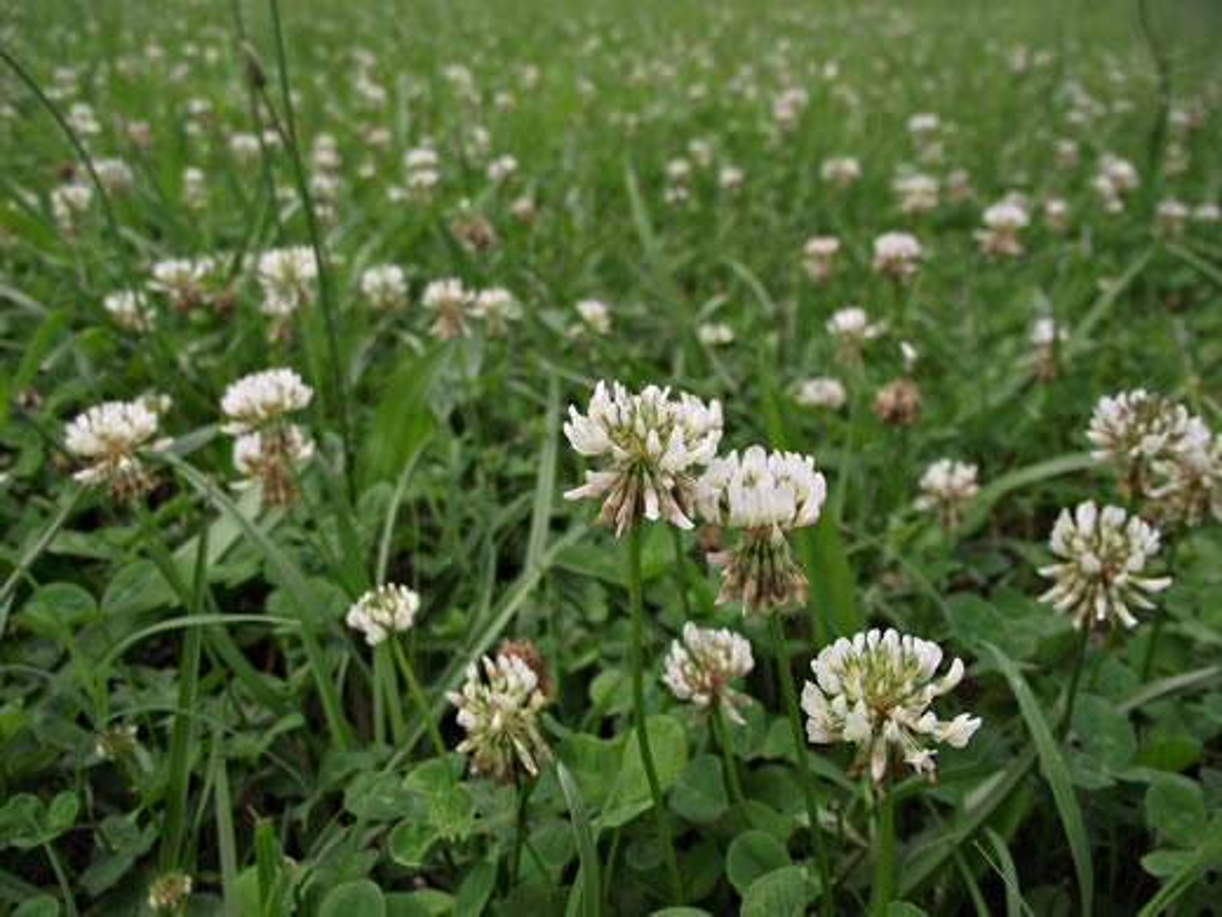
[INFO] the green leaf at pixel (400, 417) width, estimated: 12mm
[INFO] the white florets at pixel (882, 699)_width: 22mm
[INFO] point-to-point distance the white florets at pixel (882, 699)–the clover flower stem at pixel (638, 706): 32mm
